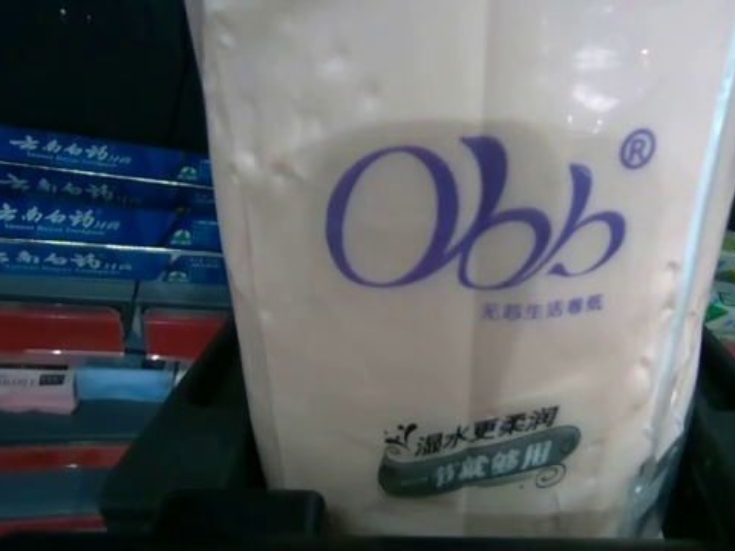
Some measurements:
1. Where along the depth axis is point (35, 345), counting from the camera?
~37.7 cm
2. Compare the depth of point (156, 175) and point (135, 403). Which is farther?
Point (135, 403)
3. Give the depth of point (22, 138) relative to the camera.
~37.0 cm
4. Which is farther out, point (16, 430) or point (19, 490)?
Point (19, 490)
